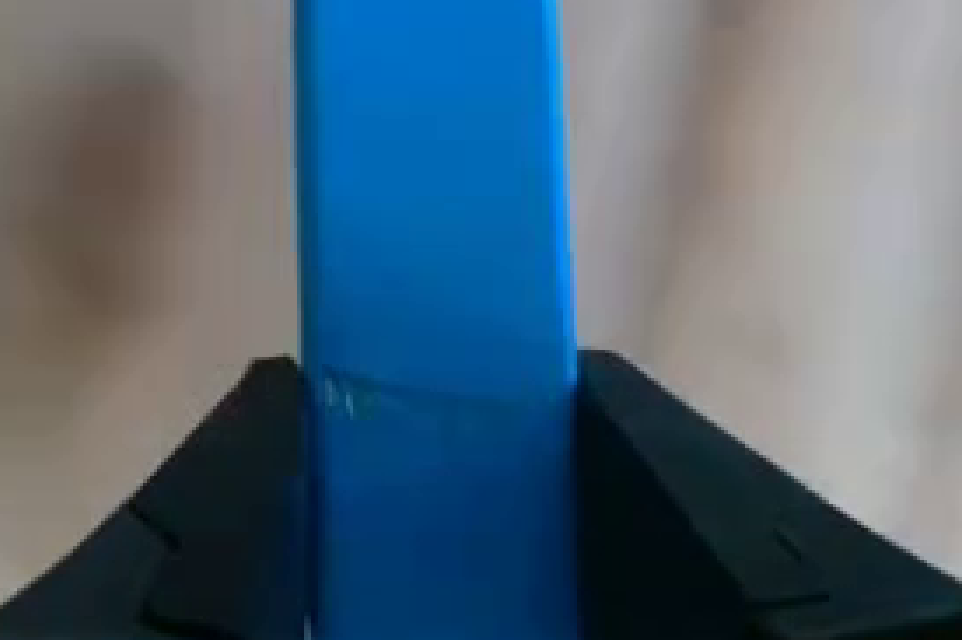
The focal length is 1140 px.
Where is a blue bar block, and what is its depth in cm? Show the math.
Position in the image: (432, 197)
Edge pixels: (304, 298), (566, 290)
Apparent size = sqrt((566 - 304)^2 + (298 - 290)^2) = 262 px
Physical size: about 2.2 cm
Distance = focal length * physical size / apparent size = 1140 * 2.2 / 262 = 9.6 cm
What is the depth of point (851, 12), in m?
0.152
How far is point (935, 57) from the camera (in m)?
0.155
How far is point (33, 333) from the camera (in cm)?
13.3
